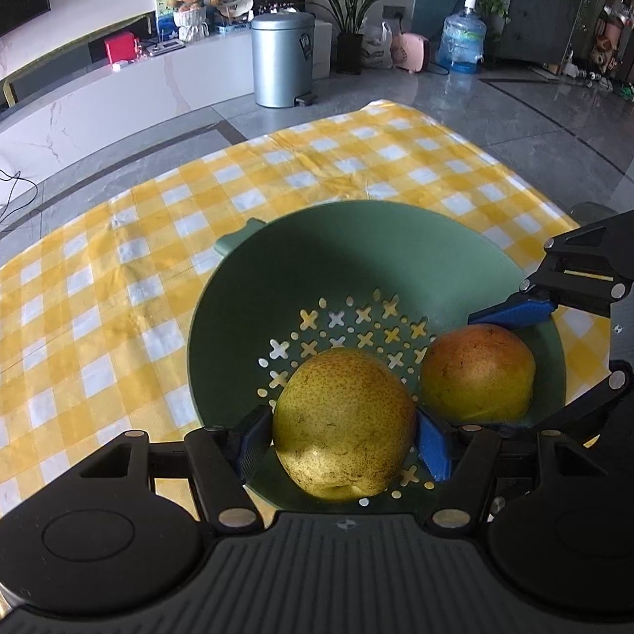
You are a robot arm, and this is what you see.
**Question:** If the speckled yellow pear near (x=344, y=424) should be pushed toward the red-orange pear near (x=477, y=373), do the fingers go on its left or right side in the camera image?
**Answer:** Left.

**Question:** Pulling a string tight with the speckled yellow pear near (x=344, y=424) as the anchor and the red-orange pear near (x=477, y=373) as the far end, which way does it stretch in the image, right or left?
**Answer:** Right.

